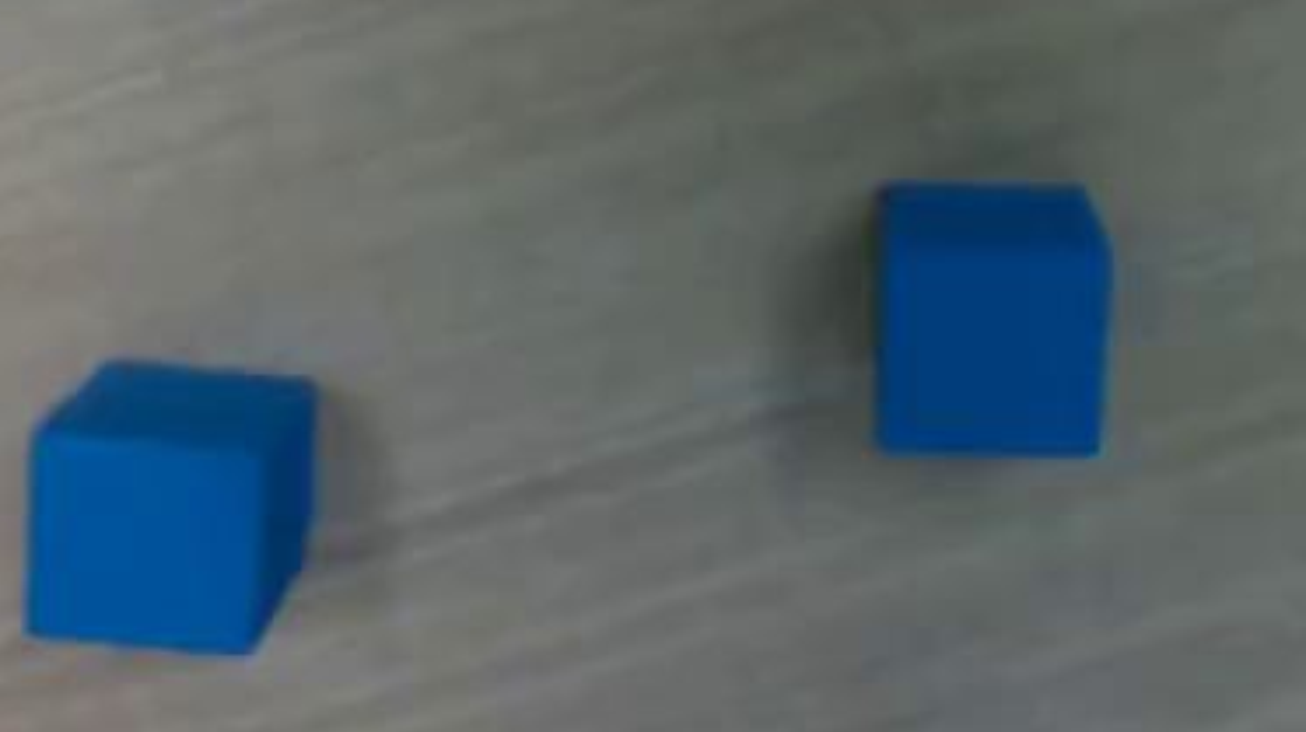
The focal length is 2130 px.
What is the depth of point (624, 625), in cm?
27.4
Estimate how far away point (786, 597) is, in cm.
27.3
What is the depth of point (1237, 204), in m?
0.262
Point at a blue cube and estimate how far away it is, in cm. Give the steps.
Position in the image: (173, 474)
Endpoints: (32, 493), (311, 520)
Size in the image = √((311 - 32)² + (520 - 493)²) = 280 px
True size ≈ 3.4 cm
Distance = focal length × true size / size in the image = 2130 × 3.4 / 280 = 25.9 cm
